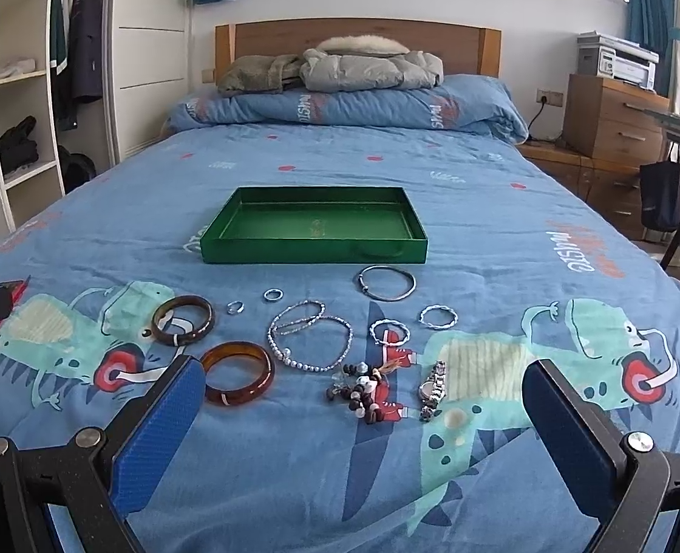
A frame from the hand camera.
depth of point [379, 542]
(Unit: cm) -> 20.6 cm
depth of point [164, 58]
(Unit: cm) -> 162.6 cm
depth of point [644, 304]
(Unit: cm) -> 38.4 cm
depth of point [248, 356]
(Unit: cm) -> 35.1 cm
depth of point [557, 455]
(Unit: cm) -> 7.8 cm
